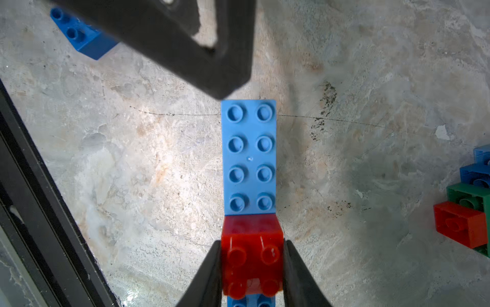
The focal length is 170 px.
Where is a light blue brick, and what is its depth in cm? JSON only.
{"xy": [247, 116], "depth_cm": 9.6}
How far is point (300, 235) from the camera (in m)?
0.19
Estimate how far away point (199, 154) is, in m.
0.17
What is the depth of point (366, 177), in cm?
19.1
